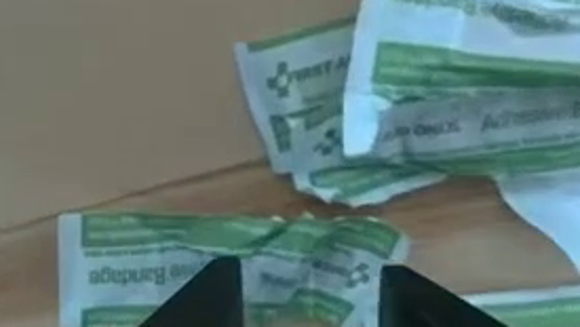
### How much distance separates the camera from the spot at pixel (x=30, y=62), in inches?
3.9 inches

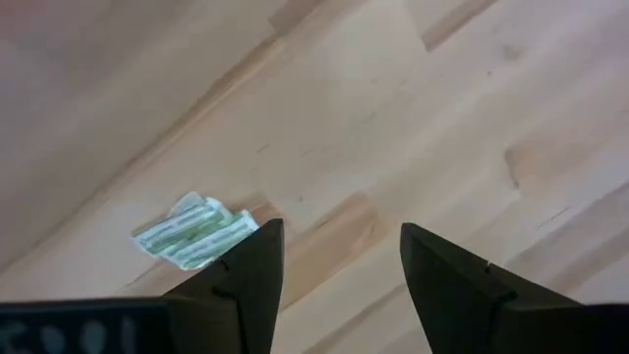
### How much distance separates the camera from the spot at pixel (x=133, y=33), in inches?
6.1 inches

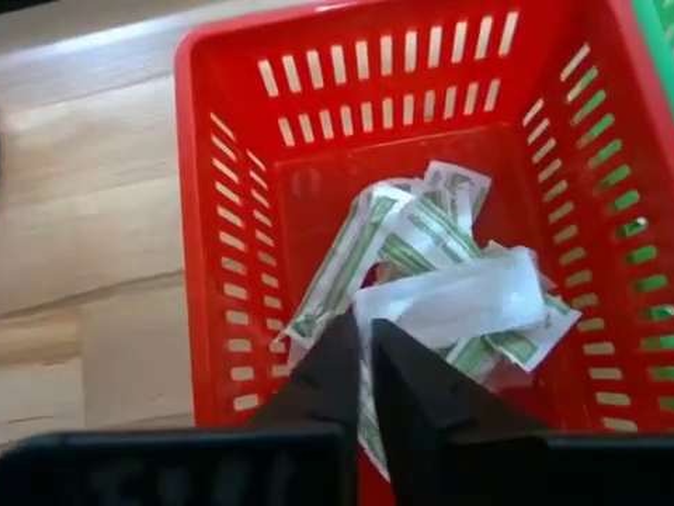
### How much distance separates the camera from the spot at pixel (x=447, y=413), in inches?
2.5 inches

